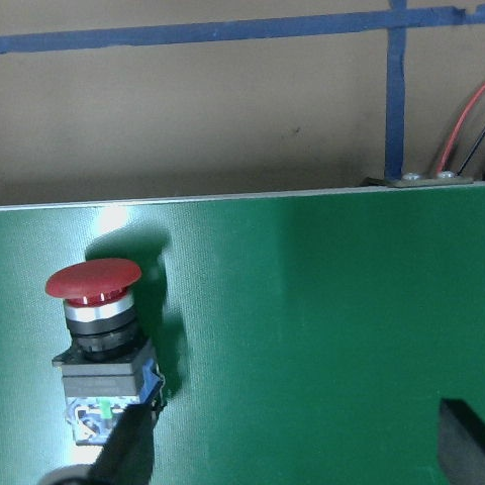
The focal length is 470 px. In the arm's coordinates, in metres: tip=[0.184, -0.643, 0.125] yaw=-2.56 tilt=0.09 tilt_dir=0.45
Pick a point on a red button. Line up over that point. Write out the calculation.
Red button: pixel (92, 282)
Where the gripper would land: (294, 353)
Offset right in the picture ≈ -0.083 m
Offset up in the picture ≈ 0.039 m
Picture right, in the arm's axes = (cos(yaw), sin(yaw)) = (cos(-2.56), sin(-2.56)) = (-0.836, -0.549)
Picture up, in the arm's axes = (-sin(yaw), cos(yaw)) = (0.549, -0.836)
Move = offset right * picture right + offset up * picture up = -0.083 * (-0.836, -0.549) + 0.039 * (0.549, -0.836) = (0.091, 0.013) m
Goal = tip + move = (0.184, -0.643) + (0.091, 0.013) = (0.275, -0.630) m
Length of the move = sqrt(0.091^2 + 0.013^2) = 0.092 m
Lined up before the move (within 0.02 m)? 0.092 >= 0.02, so no
